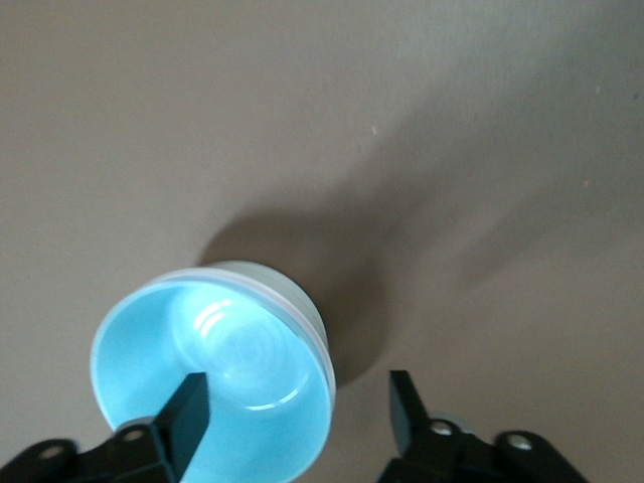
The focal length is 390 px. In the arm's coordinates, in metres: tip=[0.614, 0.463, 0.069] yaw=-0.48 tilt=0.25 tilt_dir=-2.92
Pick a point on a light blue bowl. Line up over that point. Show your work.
Light blue bowl: at (231, 321)
Going straight down, the gripper lands at: (320, 330)
Error right in the picture ≈ -0.050 m
Error up in the picture ≈ 0.001 m
Picture right, in the arm's axes = (cos(yaw), sin(yaw)) = (cos(-0.48), sin(-0.48)) = (0.887, -0.462)
Picture up, in the arm's axes = (-sin(yaw), cos(yaw)) = (0.462, 0.887)
Move = error right * picture right + error up * picture up = -0.050 * (0.887, -0.462) + 0.001 * (0.462, 0.887) = (-0.044, 0.024) m
New position = tip + move = (0.614, 0.463) + (-0.044, 0.024) = (0.570, 0.487) m
Length of the move = sqrt((-0.044)^2 + 0.024^2) = 0.050 m
Lined up before moving (within 0.02 m)? 0.050 >= 0.02, so no
